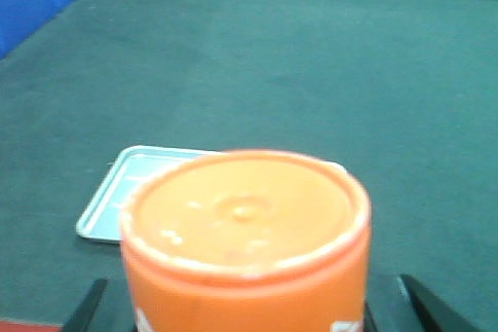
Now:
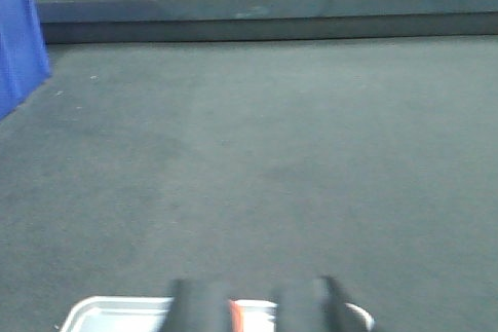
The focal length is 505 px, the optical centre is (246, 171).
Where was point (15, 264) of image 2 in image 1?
[73, 124]
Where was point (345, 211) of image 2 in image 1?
[332, 108]
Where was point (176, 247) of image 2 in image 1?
[198, 122]
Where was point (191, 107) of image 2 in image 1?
[208, 27]
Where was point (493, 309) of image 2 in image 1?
[434, 173]
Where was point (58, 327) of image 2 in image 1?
[111, 163]
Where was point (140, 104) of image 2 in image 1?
[164, 22]
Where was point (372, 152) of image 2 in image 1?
[359, 71]
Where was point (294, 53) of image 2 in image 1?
out of view
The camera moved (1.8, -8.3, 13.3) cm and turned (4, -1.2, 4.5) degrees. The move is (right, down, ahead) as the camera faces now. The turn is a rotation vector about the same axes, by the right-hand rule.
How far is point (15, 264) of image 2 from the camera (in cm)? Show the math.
Match in image 1: (73, 124)
Lens distortion: small
Corrected for the turn = (73, 124) rotated by (-4, 1.2, -4.5) degrees = (84, 173)
Parallax in y = 173 - 264 = -91 px
Pixels from centre = 173 - 171 = 2 px
Depth = (focal length * move down - pixels from centre * move ahead) / parallax = (505 * (-8.3) - 2 * 13.3) / (-91) = (-4191.5 - 26.6) / (-91) = -4218.1 / (-91) = 46.4 cm
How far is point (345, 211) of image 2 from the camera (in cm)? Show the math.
Match in image 1: (332, 108)
Lens distortion: small
Corrected for the turn = (332, 108) rotated by (-4, 1.2, -4.5) degrees = (338, 136)
Parallax in y = 136 - 211 = -75 px
Pixels from centre = 136 - 171 = -35 px
Depth = (focal length * move down - pixels from centre * move ahead) / parallax = (505 * (-8.3) - (-35) * 13.3) / (-75) = (-4191.5 - (-465.5)) / (-75) = -3726 / (-75) = 49.7 cm
